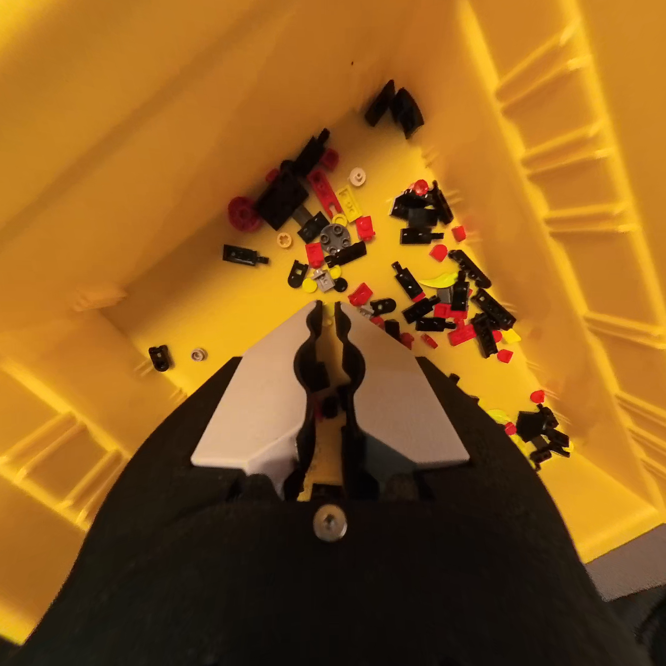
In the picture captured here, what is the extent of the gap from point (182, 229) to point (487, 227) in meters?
0.140

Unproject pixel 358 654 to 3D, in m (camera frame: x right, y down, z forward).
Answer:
(0.003, 0.043, 0.037)

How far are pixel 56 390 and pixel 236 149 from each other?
4.56 inches

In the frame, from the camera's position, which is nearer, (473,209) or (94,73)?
(94,73)

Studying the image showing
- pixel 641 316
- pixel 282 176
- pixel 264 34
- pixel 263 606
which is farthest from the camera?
pixel 282 176

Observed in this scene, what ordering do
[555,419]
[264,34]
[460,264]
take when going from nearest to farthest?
1. [264,34]
2. [460,264]
3. [555,419]

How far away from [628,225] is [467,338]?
0.090 m

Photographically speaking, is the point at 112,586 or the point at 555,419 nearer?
the point at 112,586

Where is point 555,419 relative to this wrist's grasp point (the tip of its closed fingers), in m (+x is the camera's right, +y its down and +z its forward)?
(0.146, 0.072, 0.031)

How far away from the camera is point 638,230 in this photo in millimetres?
76

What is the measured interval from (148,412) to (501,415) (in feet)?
0.685

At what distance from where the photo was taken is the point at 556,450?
18.9cm

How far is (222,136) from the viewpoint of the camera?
0.302 feet

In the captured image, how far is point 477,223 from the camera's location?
13.0 cm

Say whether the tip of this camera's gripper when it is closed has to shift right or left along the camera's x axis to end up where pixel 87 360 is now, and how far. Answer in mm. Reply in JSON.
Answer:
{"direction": "left", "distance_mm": 112}

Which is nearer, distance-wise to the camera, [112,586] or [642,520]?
[112,586]

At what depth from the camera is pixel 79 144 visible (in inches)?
2.67

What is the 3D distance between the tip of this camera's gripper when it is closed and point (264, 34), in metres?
0.103

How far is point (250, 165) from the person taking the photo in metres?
0.112

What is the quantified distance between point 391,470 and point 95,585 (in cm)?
5.8

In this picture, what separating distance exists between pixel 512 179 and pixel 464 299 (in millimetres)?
65

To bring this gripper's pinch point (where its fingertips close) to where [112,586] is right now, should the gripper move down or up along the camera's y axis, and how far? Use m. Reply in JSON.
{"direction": "down", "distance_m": 0.054}

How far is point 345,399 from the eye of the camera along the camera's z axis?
16.9 centimetres

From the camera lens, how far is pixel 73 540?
0.095m

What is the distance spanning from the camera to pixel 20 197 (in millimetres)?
70

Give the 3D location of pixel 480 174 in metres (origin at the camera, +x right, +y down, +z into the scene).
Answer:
(0.058, -0.063, 0.111)

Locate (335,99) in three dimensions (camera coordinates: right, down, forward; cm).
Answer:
(0.1, -9.1, 10.9)
